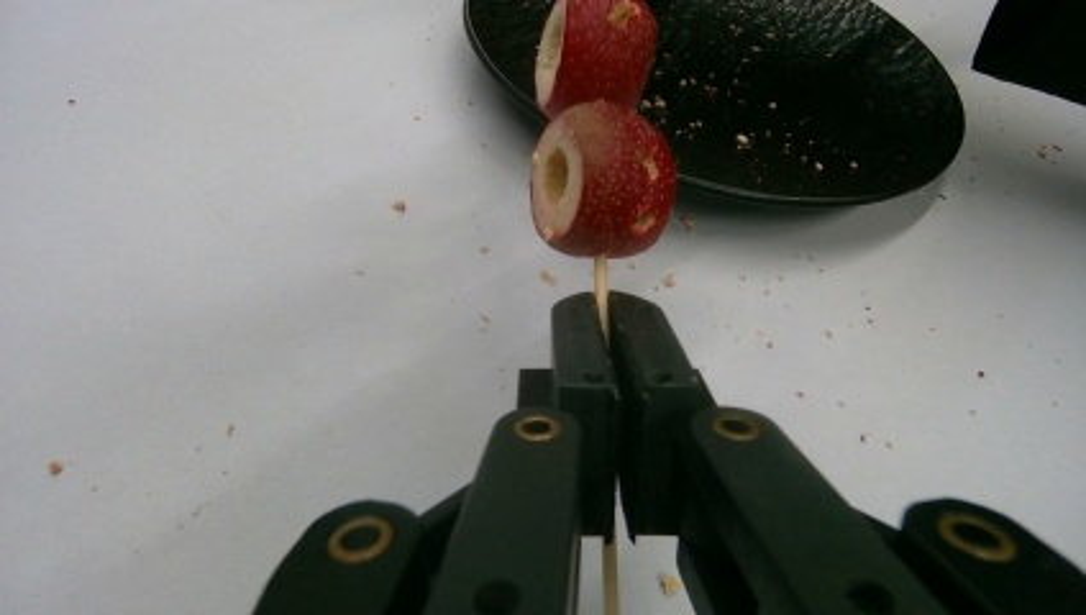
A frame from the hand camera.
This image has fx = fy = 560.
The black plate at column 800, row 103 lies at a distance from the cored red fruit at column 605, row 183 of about 19 centimeters.
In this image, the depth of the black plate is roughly 23 centimeters.
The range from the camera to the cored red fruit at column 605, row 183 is 8 centimeters.
